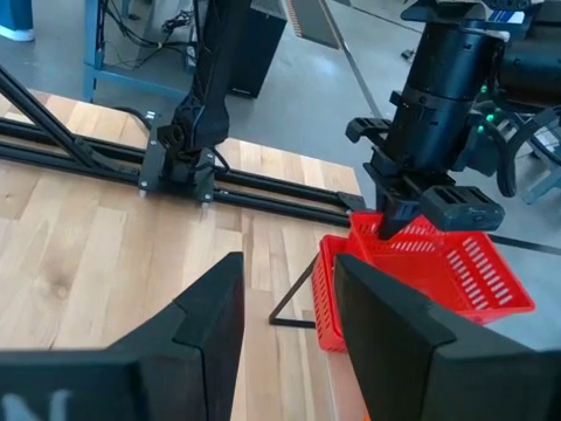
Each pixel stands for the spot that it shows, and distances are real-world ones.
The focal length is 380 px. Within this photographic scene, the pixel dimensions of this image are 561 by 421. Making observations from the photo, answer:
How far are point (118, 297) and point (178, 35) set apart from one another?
216.5 centimetres

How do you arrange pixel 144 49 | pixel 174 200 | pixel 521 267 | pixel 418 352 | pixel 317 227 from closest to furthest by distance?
1. pixel 418 352
2. pixel 174 200
3. pixel 317 227
4. pixel 144 49
5. pixel 521 267

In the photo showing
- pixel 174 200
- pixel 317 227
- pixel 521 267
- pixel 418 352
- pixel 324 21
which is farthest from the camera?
pixel 324 21

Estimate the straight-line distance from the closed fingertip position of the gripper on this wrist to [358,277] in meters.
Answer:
0.024

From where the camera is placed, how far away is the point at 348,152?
2.552 metres

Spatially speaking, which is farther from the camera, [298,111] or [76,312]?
[298,111]

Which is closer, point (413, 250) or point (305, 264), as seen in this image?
point (413, 250)

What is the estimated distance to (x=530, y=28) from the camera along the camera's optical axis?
272 mm

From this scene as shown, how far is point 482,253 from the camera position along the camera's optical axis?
1.381ft

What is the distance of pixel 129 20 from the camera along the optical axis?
2.206 metres

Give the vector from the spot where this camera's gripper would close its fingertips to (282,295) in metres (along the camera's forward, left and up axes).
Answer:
(0.488, 0.002, -0.117)

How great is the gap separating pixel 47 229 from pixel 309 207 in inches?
17.61

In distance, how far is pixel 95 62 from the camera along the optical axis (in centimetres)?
171.7

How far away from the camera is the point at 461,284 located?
434 mm

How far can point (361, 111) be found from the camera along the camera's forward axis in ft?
9.939

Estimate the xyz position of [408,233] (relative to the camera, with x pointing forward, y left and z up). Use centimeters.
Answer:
(42.7, -14.2, -2.5)

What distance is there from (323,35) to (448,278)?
3887 mm

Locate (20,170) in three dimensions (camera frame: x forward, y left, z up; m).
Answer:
(0.556, 0.408, 0.063)

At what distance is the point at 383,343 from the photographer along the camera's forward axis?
79 mm

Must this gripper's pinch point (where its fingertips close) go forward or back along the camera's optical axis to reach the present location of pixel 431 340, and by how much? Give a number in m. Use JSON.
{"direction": "back", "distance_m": 0.047}

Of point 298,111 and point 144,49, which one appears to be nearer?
point 144,49

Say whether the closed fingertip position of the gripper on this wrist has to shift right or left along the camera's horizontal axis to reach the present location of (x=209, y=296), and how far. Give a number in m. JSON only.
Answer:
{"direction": "left", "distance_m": 0.018}

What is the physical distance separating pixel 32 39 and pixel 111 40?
0.503 metres

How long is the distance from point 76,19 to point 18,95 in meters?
2.382

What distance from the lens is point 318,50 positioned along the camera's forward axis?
3523mm

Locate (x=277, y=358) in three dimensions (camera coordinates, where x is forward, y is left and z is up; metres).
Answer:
(0.526, 0.005, -0.208)

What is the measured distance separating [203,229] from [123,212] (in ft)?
0.432
